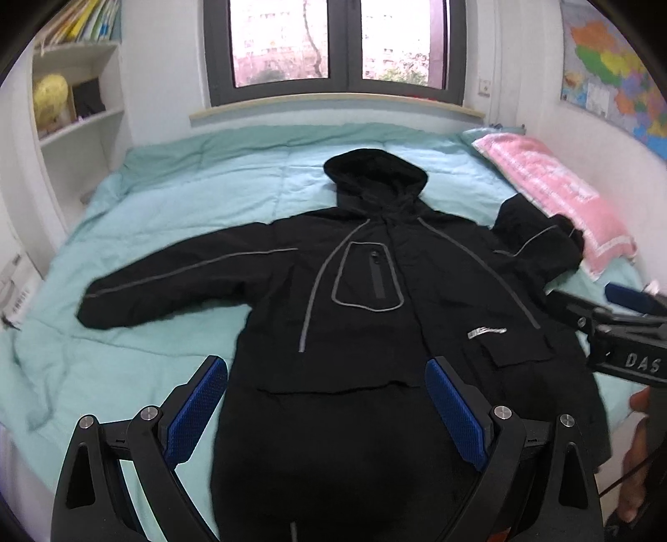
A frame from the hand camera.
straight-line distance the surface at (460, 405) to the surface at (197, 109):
48.5 inches
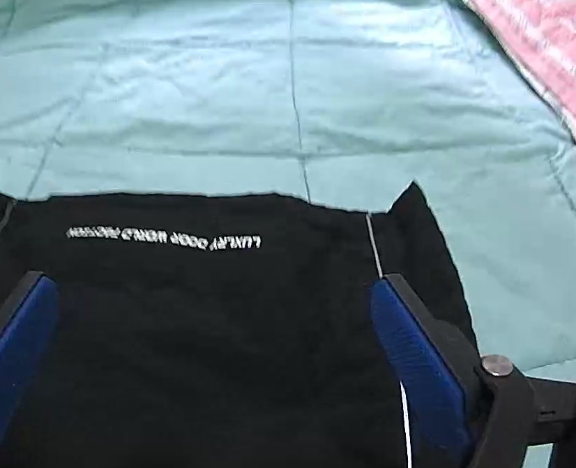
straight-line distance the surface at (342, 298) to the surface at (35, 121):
22.6 inches
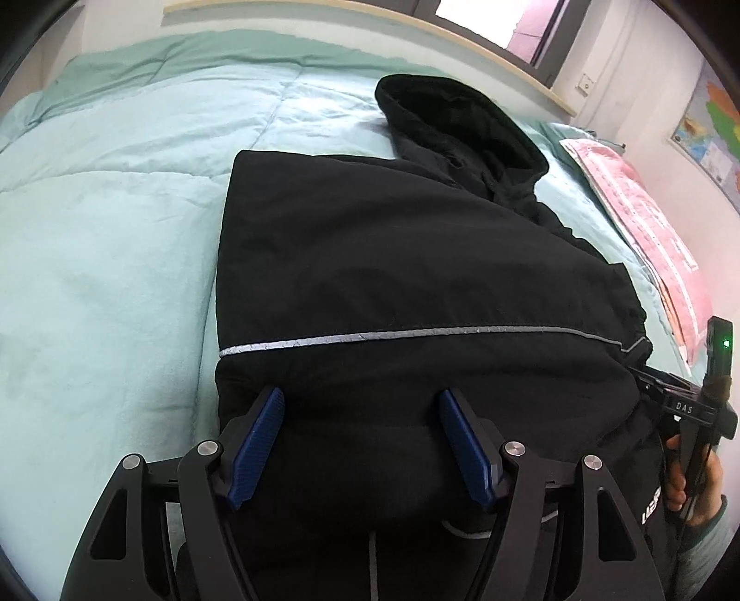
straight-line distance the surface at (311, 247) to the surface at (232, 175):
3.7 inches
